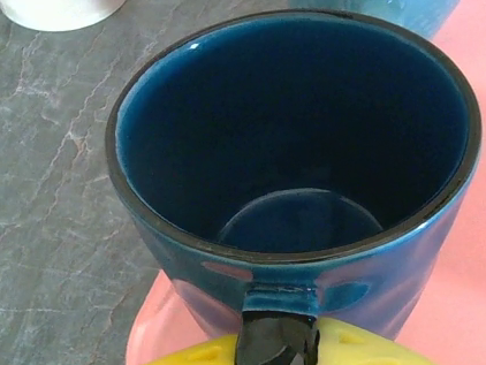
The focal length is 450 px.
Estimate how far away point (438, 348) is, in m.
0.18
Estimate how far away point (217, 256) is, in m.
0.08
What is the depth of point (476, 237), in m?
0.21
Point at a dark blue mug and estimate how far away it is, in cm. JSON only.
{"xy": [293, 149], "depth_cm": 16.8}
